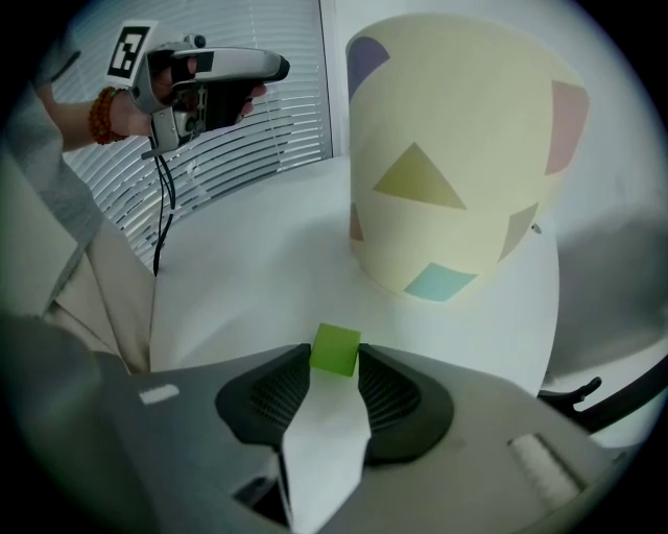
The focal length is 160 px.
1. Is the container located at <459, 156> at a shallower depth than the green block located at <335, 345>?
Yes
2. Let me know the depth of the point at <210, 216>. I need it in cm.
28 centimetres
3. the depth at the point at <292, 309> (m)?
0.15 metres
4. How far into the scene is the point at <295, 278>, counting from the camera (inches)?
7 inches
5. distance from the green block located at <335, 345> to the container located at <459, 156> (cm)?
13 centimetres
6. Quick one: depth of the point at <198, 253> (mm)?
212 millimetres
